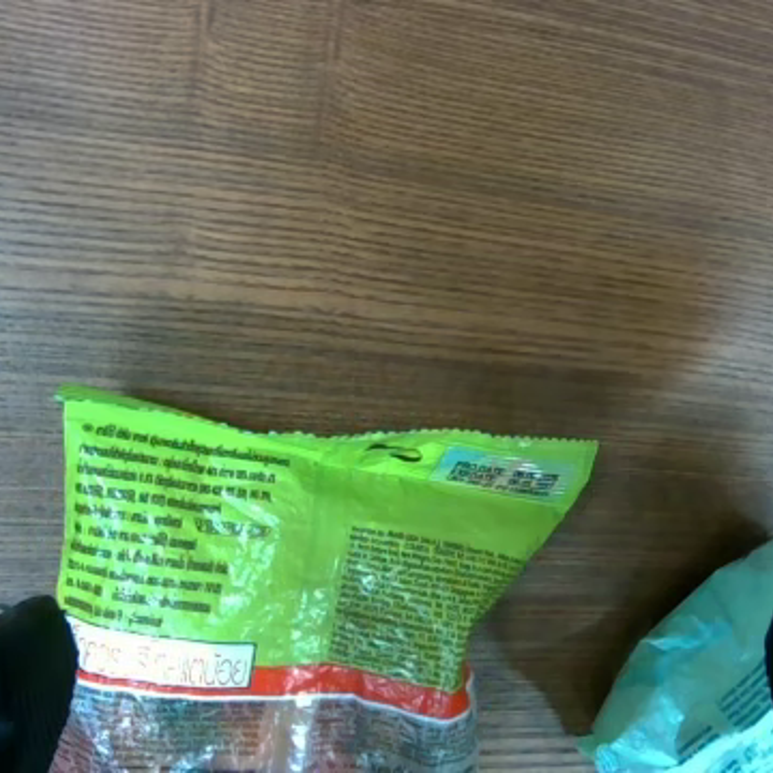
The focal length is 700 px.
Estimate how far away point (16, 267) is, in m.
0.19
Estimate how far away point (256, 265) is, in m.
0.20
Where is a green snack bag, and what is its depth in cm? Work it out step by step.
Location: (290, 565)
Opposite edges: (62, 578), (506, 586)
Span in the image = sqrt((506 - 62)^2 + (586 - 578)^2) = 444 px
True span: about 11.6 cm
Depth = focal length * true span / span in the image = 700 * 11.6 / 444 = 18.3 cm
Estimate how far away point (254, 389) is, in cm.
20.5
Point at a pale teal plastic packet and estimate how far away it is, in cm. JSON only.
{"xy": [688, 718], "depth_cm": 21.3}
